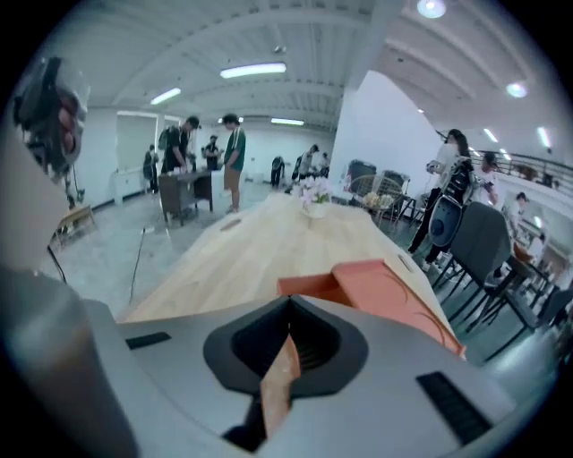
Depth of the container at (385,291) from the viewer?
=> 0.205 meters
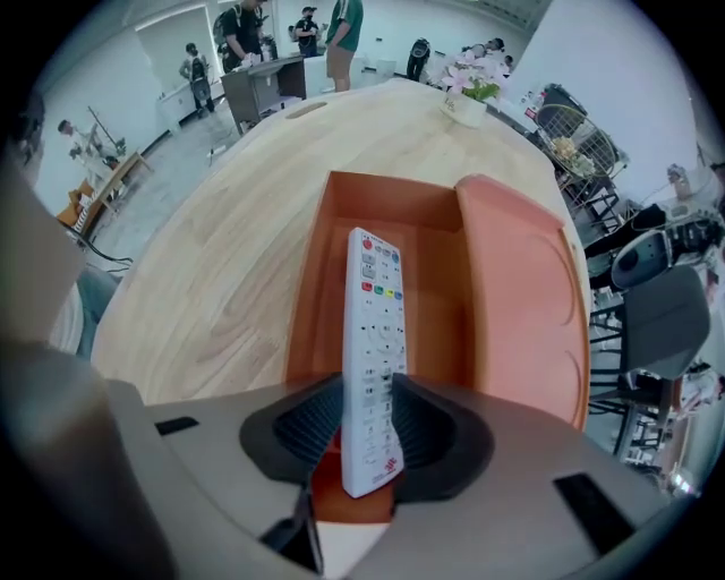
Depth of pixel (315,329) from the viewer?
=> 0.138 meters
